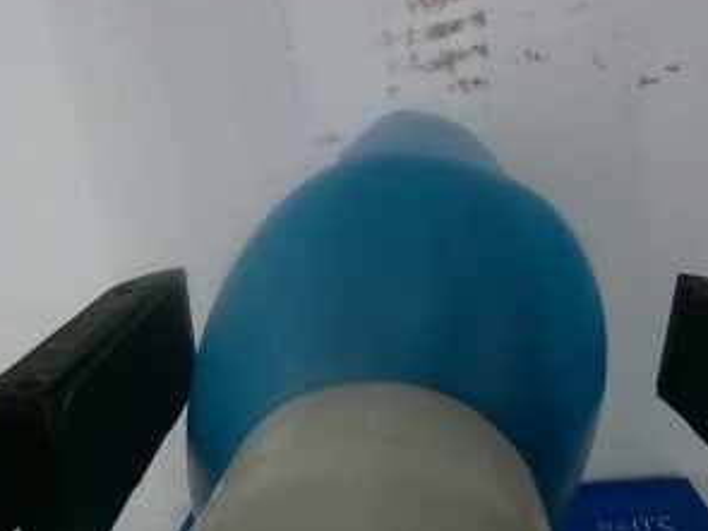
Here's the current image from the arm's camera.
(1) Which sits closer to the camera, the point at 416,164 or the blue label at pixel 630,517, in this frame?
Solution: point at 416,164
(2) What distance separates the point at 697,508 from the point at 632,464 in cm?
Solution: 2.9
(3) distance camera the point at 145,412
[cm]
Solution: 7.9
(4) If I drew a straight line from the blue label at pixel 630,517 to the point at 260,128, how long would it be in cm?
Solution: 23.2
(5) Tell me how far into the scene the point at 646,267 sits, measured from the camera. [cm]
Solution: 21.7
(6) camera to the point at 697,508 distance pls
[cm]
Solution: 22.3
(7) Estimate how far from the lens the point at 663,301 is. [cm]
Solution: 22.1
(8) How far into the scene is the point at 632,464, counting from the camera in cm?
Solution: 24.3
